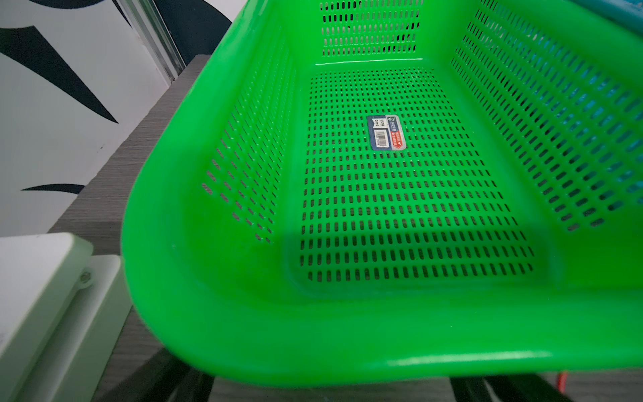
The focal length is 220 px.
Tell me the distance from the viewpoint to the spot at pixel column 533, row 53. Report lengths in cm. Maybe 18.0 centimeters.
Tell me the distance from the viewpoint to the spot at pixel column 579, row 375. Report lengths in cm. Maybe 12.0 centimeters.
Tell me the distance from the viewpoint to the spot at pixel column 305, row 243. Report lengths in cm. Maybe 16.2 centimeters.
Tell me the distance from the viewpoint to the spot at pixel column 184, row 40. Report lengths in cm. Maybe 38.3 centimeters.
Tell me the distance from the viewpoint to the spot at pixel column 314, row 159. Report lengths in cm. Maybe 21.5 centimeters.
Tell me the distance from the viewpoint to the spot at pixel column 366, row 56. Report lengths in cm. Maybe 32.2 centimeters.
